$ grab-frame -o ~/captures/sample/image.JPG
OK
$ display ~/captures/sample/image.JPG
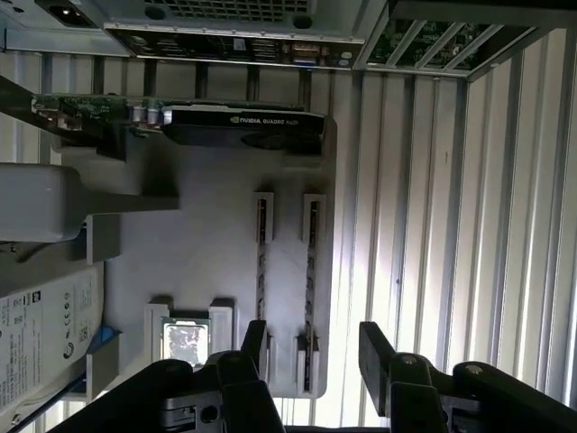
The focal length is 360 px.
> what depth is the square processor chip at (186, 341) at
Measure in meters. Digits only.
0.26
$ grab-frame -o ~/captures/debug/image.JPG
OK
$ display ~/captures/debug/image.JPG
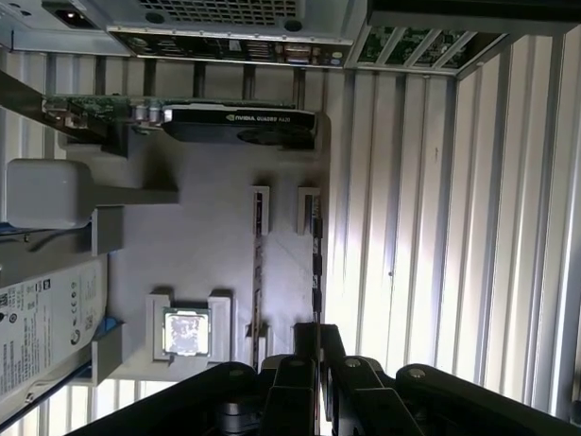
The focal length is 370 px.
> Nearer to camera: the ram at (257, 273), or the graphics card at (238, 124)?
graphics card
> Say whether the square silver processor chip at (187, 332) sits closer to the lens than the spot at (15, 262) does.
No
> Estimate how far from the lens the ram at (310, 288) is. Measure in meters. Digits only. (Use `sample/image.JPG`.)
0.27
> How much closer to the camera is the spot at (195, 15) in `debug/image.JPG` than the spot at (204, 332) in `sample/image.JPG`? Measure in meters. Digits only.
0.05
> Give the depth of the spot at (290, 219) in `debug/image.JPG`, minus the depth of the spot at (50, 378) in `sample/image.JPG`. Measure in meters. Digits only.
0.08
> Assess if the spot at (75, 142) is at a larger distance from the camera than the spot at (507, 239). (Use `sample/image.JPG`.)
No
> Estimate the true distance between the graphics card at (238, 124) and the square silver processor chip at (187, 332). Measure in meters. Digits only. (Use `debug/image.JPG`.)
0.16
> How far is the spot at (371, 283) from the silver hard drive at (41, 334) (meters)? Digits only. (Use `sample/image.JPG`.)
0.22
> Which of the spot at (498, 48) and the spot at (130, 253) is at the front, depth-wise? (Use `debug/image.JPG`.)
spot at (498, 48)
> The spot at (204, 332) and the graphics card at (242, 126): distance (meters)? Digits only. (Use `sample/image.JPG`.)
0.15
